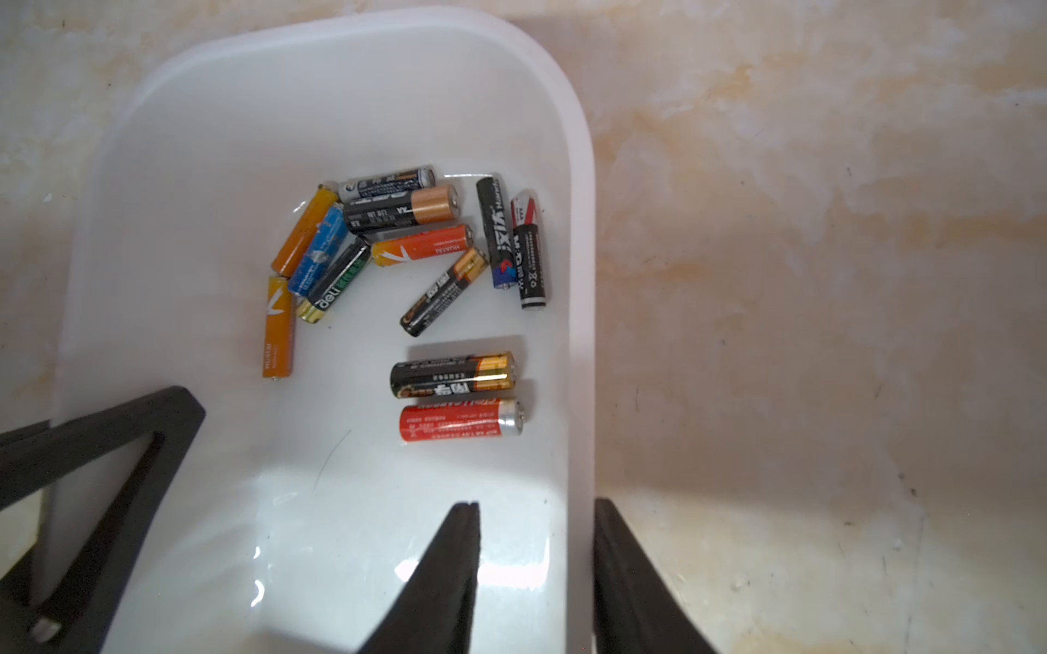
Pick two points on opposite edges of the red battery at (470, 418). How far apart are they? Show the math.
Actual span ≈ 5.0 cm
Edges: (400, 423), (522, 416)
Span in the image = √((522 − 400)² + (423 − 416)²) = 122 px
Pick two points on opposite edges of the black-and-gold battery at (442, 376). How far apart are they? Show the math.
Actual span ≈ 5.3 cm
Edges: (390, 382), (514, 370)
Span in the image = √((514 − 390)² + (382 − 370)²) = 125 px
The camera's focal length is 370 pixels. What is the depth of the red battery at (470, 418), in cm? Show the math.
Distance = focal length × actual span / span in the image = 370 × 5.0 / 122 = 15.2 cm
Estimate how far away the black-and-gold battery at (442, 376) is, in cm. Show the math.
Distance = focal length × actual span / span in the image = 370 × 5.3 / 125 = 15.7 cm
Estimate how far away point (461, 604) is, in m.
0.080
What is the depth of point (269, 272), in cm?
17.0
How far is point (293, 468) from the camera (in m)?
0.166
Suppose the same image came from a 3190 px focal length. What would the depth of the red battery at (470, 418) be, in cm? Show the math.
Distance = focal length × actual span / span in the image = 3190 × 5.0 / 122 = 130.7 cm
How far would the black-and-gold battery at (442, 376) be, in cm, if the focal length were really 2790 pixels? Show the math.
Distance = focal length × actual span / span in the image = 2790 × 5.3 / 125 = 118.3 cm
